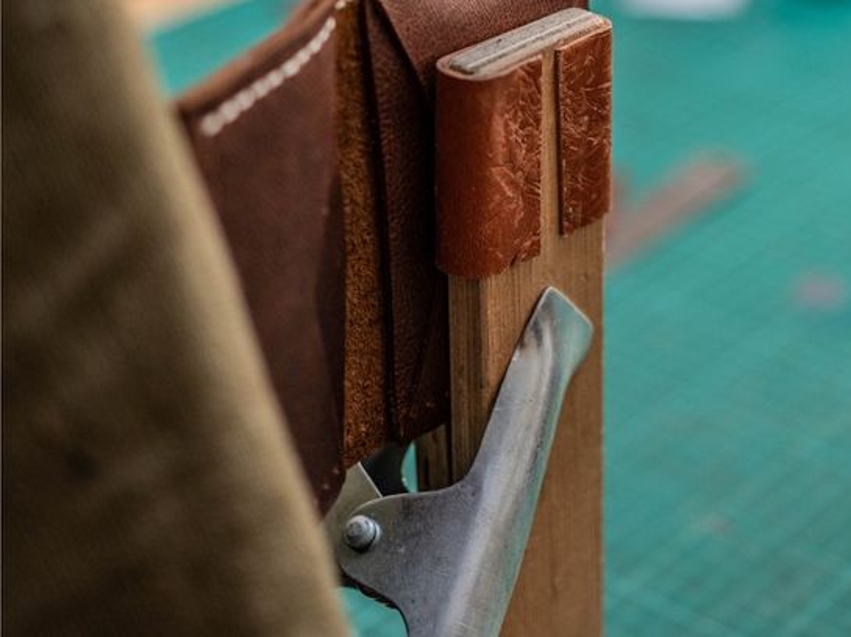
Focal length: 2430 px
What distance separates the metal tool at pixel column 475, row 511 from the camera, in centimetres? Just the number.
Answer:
44.1
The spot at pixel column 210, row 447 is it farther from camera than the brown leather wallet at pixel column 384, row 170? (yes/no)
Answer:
no
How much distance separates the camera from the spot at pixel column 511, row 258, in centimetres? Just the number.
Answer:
44.0
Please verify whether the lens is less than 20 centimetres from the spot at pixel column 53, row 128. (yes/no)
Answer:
no
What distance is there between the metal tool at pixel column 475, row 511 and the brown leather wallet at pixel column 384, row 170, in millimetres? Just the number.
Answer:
65
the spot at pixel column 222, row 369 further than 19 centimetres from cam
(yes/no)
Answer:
yes
